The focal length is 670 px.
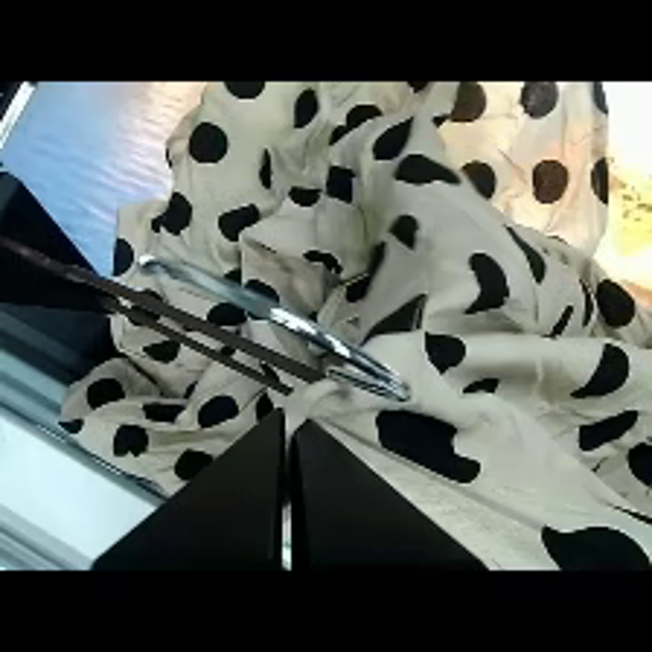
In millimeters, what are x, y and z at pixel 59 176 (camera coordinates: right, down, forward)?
(-160, -134, 480)

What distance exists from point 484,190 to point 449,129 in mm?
46

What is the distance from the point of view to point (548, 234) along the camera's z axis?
42.3 centimetres

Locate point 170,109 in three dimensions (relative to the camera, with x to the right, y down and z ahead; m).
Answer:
(-0.078, -0.175, 0.461)

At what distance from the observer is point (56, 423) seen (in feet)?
1.670

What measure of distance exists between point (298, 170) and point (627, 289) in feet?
0.716

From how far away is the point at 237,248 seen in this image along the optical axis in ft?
1.443

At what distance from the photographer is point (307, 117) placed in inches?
16.74

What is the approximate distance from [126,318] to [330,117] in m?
0.194

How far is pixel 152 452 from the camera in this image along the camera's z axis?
454 millimetres

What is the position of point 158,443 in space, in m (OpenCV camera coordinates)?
(-0.085, 0.056, 0.455)

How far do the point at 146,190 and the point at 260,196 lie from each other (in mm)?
85

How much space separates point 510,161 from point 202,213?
0.203 m

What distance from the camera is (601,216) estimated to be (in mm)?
419

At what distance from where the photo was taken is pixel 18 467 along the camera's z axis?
0.516 metres

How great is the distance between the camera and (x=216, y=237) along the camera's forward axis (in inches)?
17.49

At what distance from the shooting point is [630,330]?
39.5 cm

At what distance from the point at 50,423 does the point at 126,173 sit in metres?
0.196
